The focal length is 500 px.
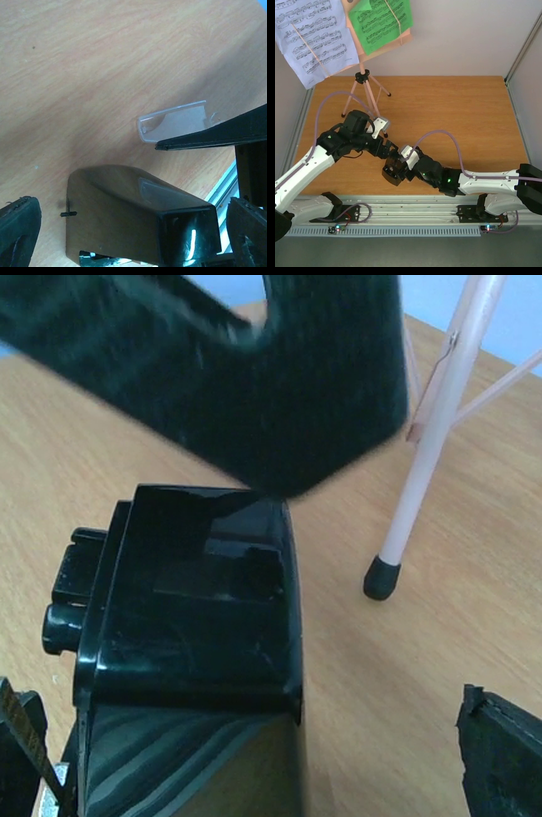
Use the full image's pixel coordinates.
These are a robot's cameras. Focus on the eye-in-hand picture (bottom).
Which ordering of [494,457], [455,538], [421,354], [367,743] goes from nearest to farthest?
1. [367,743]
2. [455,538]
3. [494,457]
4. [421,354]

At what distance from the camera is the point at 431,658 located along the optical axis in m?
0.297

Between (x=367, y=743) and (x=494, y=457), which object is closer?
(x=367, y=743)

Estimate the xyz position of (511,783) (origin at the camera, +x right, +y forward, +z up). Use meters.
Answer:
(0.038, 0.078, -0.037)

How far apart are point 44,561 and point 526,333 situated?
58.0cm

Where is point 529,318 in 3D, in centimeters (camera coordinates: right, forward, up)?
(29.6, 57.3, 26.1)

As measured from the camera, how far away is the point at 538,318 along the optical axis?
56.7 centimetres

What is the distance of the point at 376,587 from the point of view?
1.027 feet

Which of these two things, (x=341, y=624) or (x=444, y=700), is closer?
(x=444, y=700)

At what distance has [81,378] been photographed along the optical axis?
41 mm

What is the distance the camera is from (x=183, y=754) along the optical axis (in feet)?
0.200

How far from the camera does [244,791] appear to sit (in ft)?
0.213

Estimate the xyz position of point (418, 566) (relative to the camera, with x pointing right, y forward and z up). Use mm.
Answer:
(102, 348, -14)

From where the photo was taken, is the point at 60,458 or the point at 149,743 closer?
the point at 149,743

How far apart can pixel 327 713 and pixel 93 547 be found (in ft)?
0.723

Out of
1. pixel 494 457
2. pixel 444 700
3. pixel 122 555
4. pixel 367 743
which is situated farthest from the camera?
pixel 494 457

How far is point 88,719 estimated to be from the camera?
5.8 cm

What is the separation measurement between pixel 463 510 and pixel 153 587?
0.376 m

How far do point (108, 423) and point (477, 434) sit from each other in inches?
13.56

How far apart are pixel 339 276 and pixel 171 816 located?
2.62 inches

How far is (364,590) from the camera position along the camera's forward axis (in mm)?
322

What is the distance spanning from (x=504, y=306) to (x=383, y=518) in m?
0.384

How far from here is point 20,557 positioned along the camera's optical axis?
31.1cm
